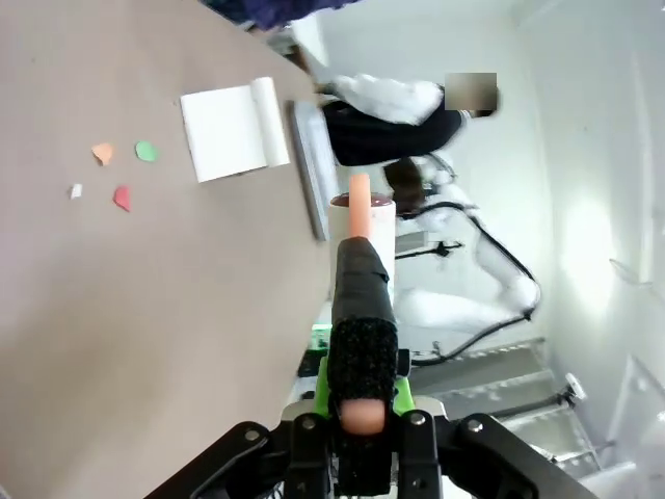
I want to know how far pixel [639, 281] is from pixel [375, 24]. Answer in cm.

approx. 331.8cm

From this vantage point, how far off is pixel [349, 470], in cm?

approx. 10.0cm

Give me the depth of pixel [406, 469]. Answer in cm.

approx. 7.9cm

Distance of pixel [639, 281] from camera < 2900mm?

yes

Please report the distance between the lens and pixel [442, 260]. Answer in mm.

approx. 3901mm

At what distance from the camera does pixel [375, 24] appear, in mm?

approx. 3327mm

